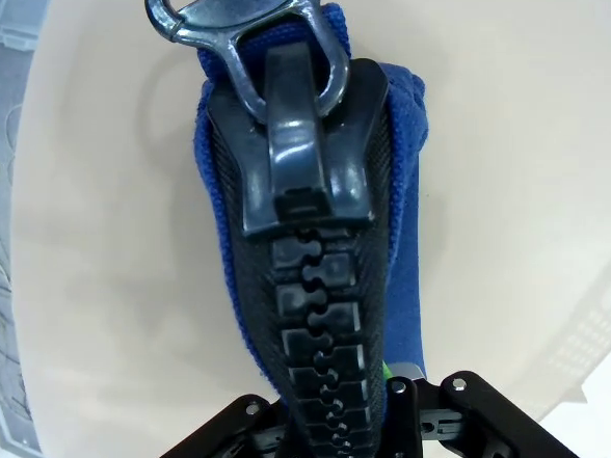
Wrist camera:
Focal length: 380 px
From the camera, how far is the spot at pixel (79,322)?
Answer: 17.7 cm
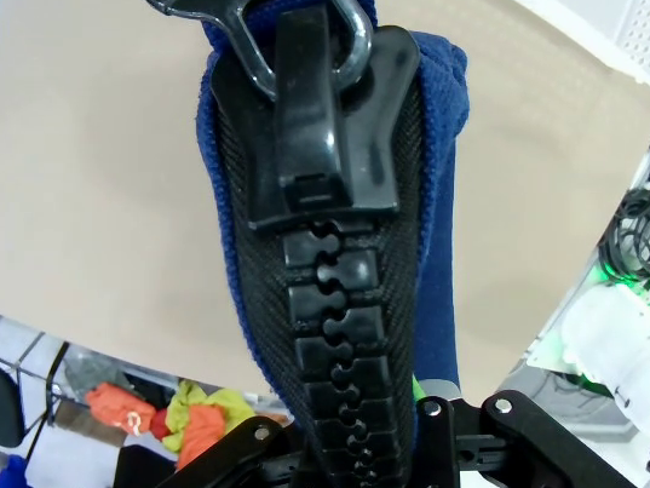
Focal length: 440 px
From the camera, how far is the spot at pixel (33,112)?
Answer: 28.4 cm
